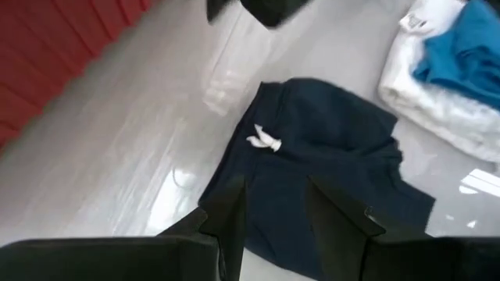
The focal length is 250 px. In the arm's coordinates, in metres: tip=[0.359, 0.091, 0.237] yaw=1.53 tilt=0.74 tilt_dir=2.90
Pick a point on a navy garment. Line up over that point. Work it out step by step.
Navy garment: at (332, 129)
Spot straight below the gripper: (228, 223)
Offset right in the image ~ 0.139 m
Offset up in the image ~ 0.127 m
Image right, in the arm's axes = (cos(yaw), sin(yaw)) = (cos(1.53), sin(1.53)) = (0.041, 0.999)
Image up, in the arm's axes = (-sin(yaw), cos(yaw)) = (-0.999, 0.041)
Move = offset right * image right + offset up * image up = 0.139 * (0.041, 0.999) + 0.127 * (-0.999, 0.041) = (-0.121, 0.144) m
New position = tip + move = (0.359, 0.091) + (-0.121, 0.144) = (0.238, 0.235) m
Distance to move = sqrt((-0.121)**2 + 0.144**2) = 0.188 m
Lined up already (within 0.02 m)? 0.188 >= 0.02, so no
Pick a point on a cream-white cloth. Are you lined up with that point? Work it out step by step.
Cream-white cloth: at (461, 119)
Spot straight below the gripper: (228, 223)
Offset right in the image ~ 0.336 m
Offset up in the image ~ 0.146 m
Image right, in the arm's axes = (cos(yaw), sin(yaw)) = (cos(1.53), sin(1.53)) = (0.041, 0.999)
Image up, in the arm's axes = (-sin(yaw), cos(yaw)) = (-0.999, 0.041)
Move = offset right * image right + offset up * image up = 0.336 * (0.041, 0.999) + 0.146 * (-0.999, 0.041) = (-0.132, 0.342) m
New position = tip + move = (0.359, 0.091) + (-0.132, 0.342) = (0.227, 0.433) m
Distance to move = sqrt((-0.132)**2 + 0.342**2) = 0.367 m
Lined up (within 0.02 m)? 0.367 >= 0.02, so no
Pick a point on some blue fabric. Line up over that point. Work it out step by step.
Blue fabric: at (458, 65)
Spot straight below the gripper: (228, 223)
Offset right in the image ~ 0.320 m
Offset up in the image ~ 0.216 m
Image right, in the arm's axes = (cos(yaw), sin(yaw)) = (cos(1.53), sin(1.53)) = (0.041, 0.999)
Image up, in the arm's axes = (-sin(yaw), cos(yaw)) = (-0.999, 0.041)
Move = offset right * image right + offset up * image up = 0.320 * (0.041, 0.999) + 0.216 * (-0.999, 0.041) = (-0.203, 0.329) m
New position = tip + move = (0.359, 0.091) + (-0.203, 0.329) = (0.156, 0.420) m
Distance to move = sqrt((-0.203)**2 + 0.329**2) = 0.387 m
Lined up already (within 0.02 m)? 0.387 >= 0.02, so no
